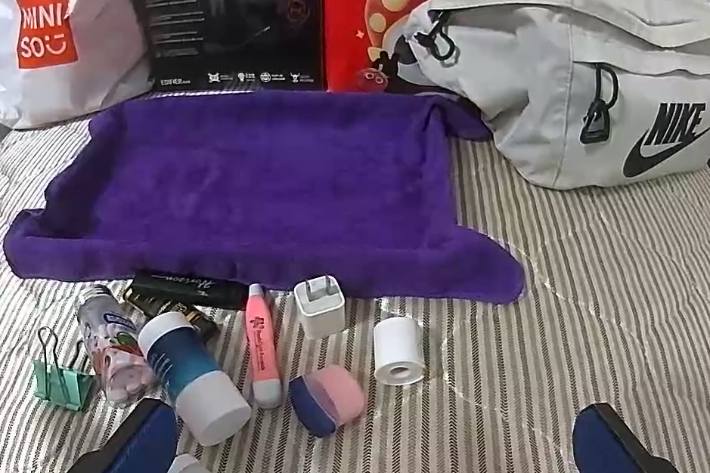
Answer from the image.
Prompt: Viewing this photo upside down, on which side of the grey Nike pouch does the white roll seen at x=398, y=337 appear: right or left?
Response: right

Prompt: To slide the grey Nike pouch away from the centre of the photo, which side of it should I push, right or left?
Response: left

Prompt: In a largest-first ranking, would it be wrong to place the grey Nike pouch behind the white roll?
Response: yes

